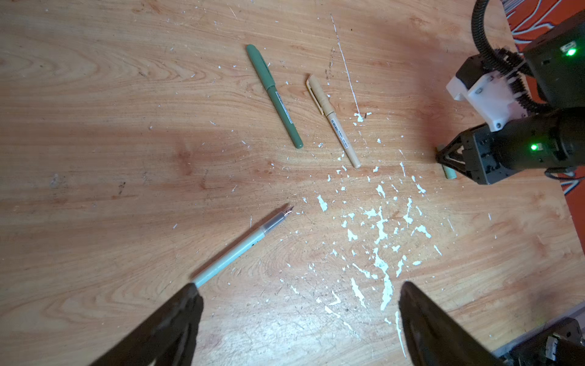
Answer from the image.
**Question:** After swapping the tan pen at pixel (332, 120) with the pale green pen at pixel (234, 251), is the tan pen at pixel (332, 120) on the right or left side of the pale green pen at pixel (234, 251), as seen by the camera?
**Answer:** left

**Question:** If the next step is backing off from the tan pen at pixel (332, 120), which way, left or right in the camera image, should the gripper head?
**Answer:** left

